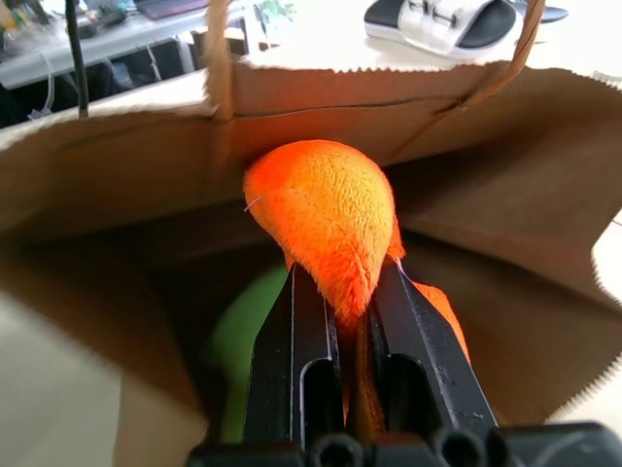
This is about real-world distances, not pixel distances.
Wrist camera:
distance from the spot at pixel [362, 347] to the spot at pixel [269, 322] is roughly 1.7 cm
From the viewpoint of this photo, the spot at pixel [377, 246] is 7.2 cm away.
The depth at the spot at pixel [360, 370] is 6.6 cm.
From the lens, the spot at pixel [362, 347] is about 6.7 cm away.
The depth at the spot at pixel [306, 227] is 7.2 cm.
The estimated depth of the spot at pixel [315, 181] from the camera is 8.1 cm.
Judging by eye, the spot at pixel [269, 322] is 6.6 cm from the camera.
